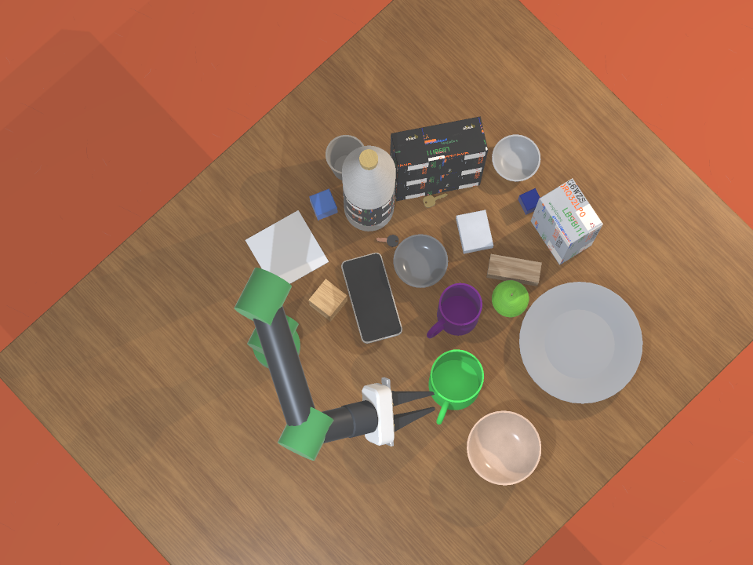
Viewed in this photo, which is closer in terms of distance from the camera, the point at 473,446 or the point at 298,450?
the point at 298,450

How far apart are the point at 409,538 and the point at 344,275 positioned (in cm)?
46.8

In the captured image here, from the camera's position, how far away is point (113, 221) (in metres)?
3.730

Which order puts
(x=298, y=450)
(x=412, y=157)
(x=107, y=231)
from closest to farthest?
(x=298, y=450)
(x=412, y=157)
(x=107, y=231)

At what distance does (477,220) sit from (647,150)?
334 millimetres

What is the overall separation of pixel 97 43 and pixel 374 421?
152.3 cm

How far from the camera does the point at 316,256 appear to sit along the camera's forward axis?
3.011 metres

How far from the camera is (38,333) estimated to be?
2.984 meters

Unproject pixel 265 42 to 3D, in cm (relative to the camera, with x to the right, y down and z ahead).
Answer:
(-24.6, -53.1, 381.5)

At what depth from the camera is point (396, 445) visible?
2.947 m

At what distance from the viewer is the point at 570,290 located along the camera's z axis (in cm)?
298.5

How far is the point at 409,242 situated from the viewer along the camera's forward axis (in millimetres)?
3003

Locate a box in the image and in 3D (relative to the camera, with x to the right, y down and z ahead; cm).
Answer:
(474, 231), at (17.2, -8.8, 300.1)

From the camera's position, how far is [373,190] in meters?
2.784

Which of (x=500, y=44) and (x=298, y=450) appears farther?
(x=500, y=44)

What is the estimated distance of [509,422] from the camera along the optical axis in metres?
2.937

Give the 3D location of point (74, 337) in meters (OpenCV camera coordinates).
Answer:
(-0.522, 0.096, 2.983)

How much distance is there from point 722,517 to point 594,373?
797mm

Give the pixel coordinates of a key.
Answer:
(432,200)
